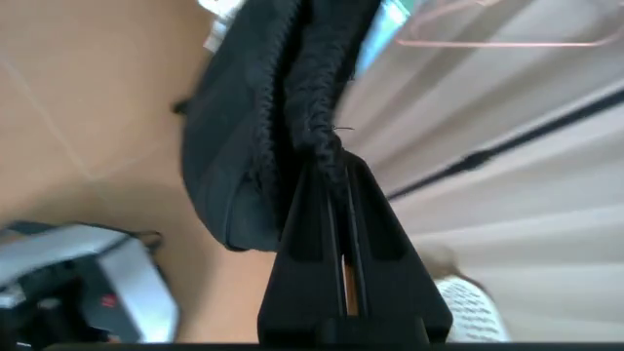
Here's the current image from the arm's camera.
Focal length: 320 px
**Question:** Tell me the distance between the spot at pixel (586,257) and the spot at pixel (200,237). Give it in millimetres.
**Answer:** 1145 mm

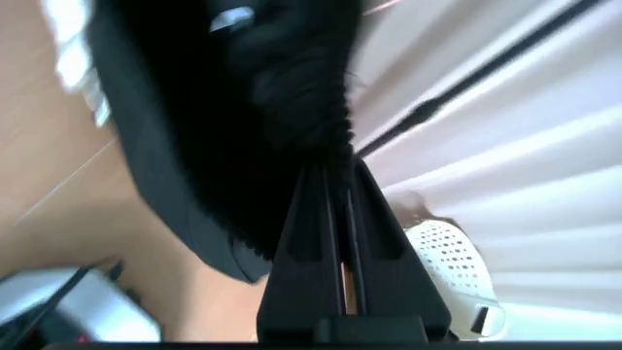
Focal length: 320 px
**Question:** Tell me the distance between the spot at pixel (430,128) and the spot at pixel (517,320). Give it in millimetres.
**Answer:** 940 mm

